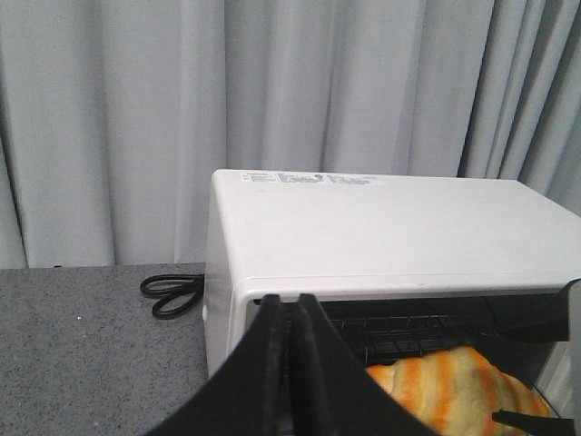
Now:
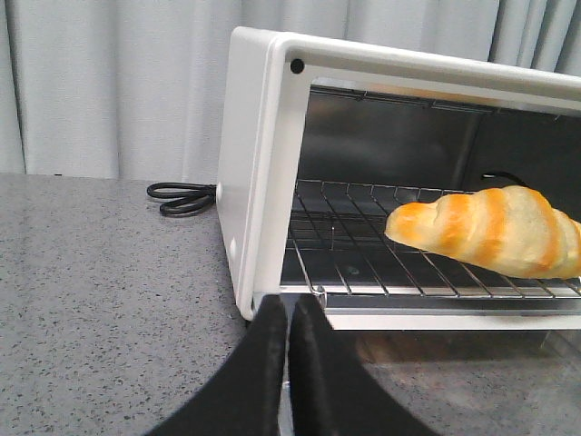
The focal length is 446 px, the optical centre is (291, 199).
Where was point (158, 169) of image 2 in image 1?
[151, 252]
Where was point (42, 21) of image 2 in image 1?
[34, 138]
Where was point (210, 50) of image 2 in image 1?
[196, 149]
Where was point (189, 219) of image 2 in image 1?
[179, 319]
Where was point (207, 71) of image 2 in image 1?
[194, 167]
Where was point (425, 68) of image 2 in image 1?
[373, 292]
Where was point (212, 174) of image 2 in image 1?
[203, 254]
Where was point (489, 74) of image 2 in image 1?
[432, 288]
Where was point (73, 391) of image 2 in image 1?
out of view
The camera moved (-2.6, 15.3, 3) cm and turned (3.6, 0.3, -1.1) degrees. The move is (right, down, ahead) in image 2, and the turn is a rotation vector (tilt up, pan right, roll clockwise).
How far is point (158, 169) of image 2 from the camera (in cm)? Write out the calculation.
Same point in image 1: (151, 252)
Lens distortion: small
Without the rotation = (151, 252) rotated by (-3.6, -0.3, 1.1) degrees = (146, 278)
Disparity in y = 278 − 169 = 109 px
Pixels from centre = 278 − 199 = 79 px
Depth = (focal length × move down − pixels from centre × move ahead) / disparity = (446 × 15.3 − 79 × 3) / 109 = (6823.8 − 237) / 109 = 6586.8 / 109 = 60.4 cm
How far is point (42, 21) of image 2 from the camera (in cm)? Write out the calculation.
Same point in image 1: (34, 138)
Lens distortion: small
Without the rotation = (34, 138) rotated by (-3.6, -0.3, 1.1) degrees = (34, 161)
Disparity in y = 161 − 21 = 140 px
Pixels from centre = 161 − 199 = -38 px
Depth = (focal length × move down − pixels from centre × move ahead) / disparity = (446 × 15.3 − (-38) × 3) / 140 = (6823.8 − (-114)) / 140 = 6937.8 / 140 = 49.6 cm
